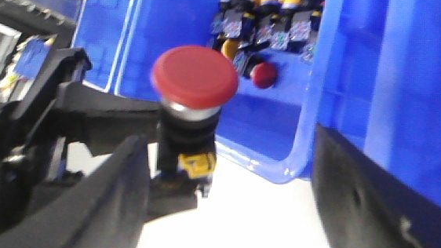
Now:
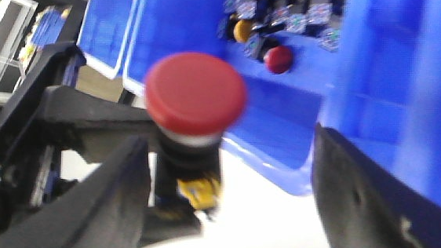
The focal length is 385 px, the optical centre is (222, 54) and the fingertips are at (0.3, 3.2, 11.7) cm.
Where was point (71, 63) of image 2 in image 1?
[78, 67]
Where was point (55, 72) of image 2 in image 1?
[64, 75]
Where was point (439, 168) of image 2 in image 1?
[397, 146]
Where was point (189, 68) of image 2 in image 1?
[192, 56]
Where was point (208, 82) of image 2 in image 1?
[208, 66]
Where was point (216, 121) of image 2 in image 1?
[216, 96]
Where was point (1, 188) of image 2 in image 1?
[21, 168]
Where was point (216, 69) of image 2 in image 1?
[212, 57]
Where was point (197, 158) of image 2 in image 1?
[196, 133]
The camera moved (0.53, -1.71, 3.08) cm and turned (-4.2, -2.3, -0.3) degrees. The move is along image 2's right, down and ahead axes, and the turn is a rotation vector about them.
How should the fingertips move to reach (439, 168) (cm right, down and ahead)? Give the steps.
Same point in image 1: (397, 146)
Lens distortion: small
Without the rotation = (397, 146) rotated by (4.2, 2.3, 0.3) degrees = (413, 119)
Parallax in y = 119 − 168 = -49 px
Pixels from centre = 119 − 54 = 65 px
Depth = (focal length × move down − pixels from centre × move ahead) / parallax = (385 × (-1.71) − 65 × 3.08) / (-49) = (-658.35 − 200.2) / (-49) = -858.55 / (-49) = 17.5 cm
Right of the camera ≈ 9.7 cm
Down from the camera ≈ 5.1 cm
From the fingertips = (right, down, depth) − fingertips = (9.7, 5.1, 17.5) − (0.3, 3.2, 11.7) = (9.4, 1.9, 5.8) cm
Is that point where the fingertips would close? no
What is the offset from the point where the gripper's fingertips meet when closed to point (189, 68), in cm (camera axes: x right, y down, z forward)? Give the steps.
Same point in image 1: (192, 56)
Lens distortion: small
Without the rotation = (192, 56) rotated by (4.2, 2.3, 0.3) degrees = (208, 28)
Parallax in y = 28 − 68 = -40 px
Pixels from centre = 28 − 54 = -26 px
Depth = (focal length × move down − pixels from centre × move ahead) / parallax = (385 × (-1.71) − (-26) × 3.08) / (-40) = (-658.35 − (-80.08)) / (-40) = -578.27 / (-40) = 14.5 cm
Right of the camera = (x − centre x) × depth / focal length = (189 − 222) × 14.5 / 385 = -1.2 cm
Down from the camera = (y − centre y) × depth / focal length = (68 − 54) × 14.5 / 385 = 0.5 cm
From the fingertips = (right, down, depth) − fingertips = (-1.2, 0.5, 14.5) − (0.3, 3.2, 11.7) = (-1.5, -2.7, 2.8) cm
Is that point where the fingertips would close? no
